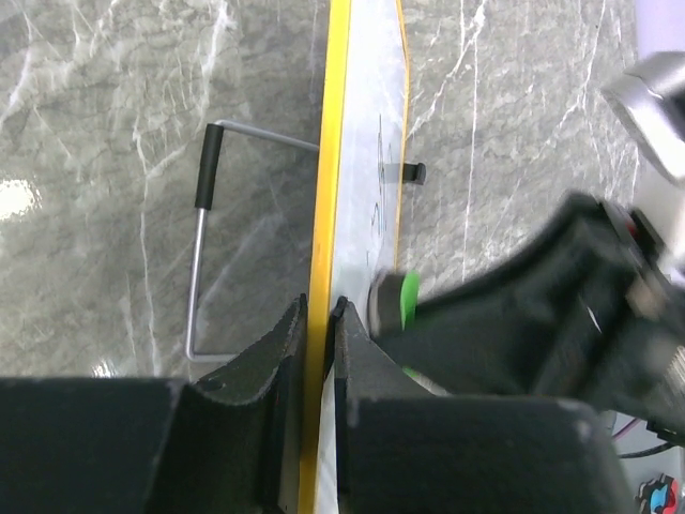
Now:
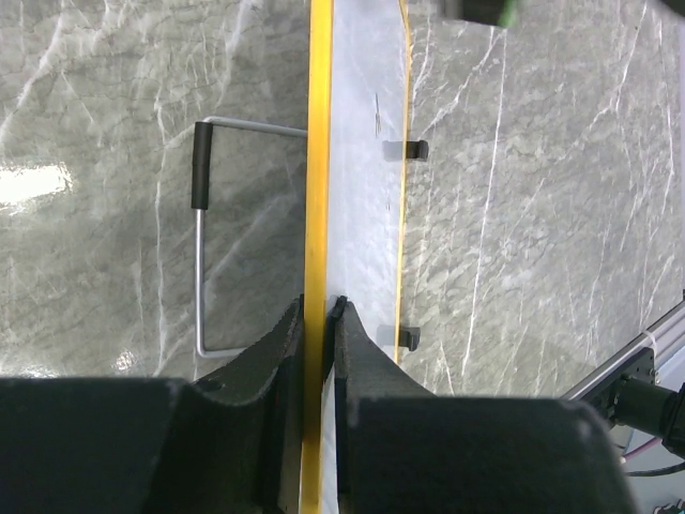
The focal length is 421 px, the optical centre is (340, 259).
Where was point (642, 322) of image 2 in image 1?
hidden
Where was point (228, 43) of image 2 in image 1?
[204, 66]
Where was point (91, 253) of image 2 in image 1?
[77, 291]
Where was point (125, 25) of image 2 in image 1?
[98, 54]
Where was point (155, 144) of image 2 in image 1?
[136, 174]
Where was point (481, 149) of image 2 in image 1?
[459, 154]
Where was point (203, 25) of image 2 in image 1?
[178, 49]
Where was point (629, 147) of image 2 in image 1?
[597, 141]
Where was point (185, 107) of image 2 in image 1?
[165, 135]
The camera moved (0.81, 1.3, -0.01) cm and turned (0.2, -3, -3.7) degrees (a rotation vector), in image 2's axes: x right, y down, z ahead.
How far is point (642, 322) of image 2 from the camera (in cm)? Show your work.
In image 1: hidden, so can't triangulate
Depth ≈ 60.0 cm
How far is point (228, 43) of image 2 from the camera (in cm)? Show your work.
In image 1: (204, 66)
Lens distortion: small
Without the rotation = (204, 66) rotated by (-0.2, 3, 3.7) degrees = (241, 63)
Shift in y = 63 − 43 = 20 px
Pixels from centre = 63 − 259 = -196 px
Depth = (focal length × move down − pixels from centre × move ahead) ÷ shift = (421 × 1.3 − (-196) × (-0.01)) ÷ 20 = (547.3 − 1.96) ÷ 20 = 545.34 ÷ 20 = 27.3 cm
